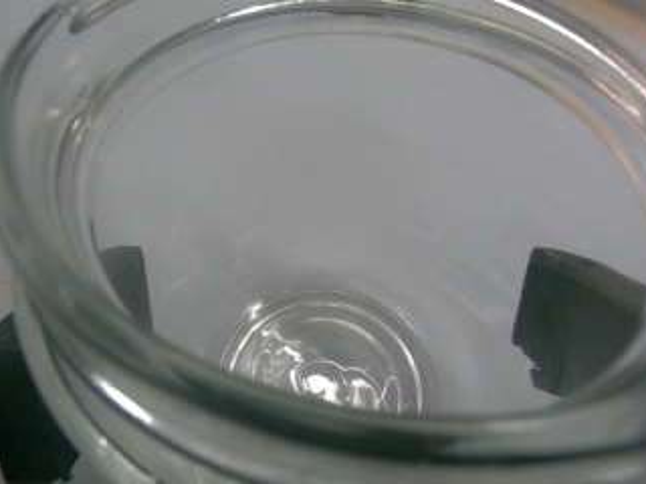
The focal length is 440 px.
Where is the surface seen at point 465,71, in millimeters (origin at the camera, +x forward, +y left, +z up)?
(266, -84, 101)

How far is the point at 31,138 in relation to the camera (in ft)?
0.602

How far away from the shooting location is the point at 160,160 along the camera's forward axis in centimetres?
19.7

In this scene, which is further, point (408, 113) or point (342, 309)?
point (408, 113)

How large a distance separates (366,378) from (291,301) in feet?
0.136

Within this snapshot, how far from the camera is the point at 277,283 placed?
167 millimetres

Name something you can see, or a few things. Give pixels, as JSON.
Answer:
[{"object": "clear glass jar", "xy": [350, 243]}]

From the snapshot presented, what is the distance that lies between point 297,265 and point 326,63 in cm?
13.7

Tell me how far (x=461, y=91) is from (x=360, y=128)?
0.232 feet

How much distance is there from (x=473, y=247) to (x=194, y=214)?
0.121 metres

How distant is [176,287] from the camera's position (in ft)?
0.531

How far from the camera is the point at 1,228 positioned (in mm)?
155

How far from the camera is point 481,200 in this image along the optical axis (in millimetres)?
211

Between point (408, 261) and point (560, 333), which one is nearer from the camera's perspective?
point (560, 333)

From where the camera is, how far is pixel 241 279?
0.167 metres

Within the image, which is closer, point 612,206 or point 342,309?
point 342,309

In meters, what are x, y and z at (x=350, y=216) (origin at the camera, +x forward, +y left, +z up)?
(0.193, -0.012, 0.011)

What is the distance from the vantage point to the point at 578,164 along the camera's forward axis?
0.767ft
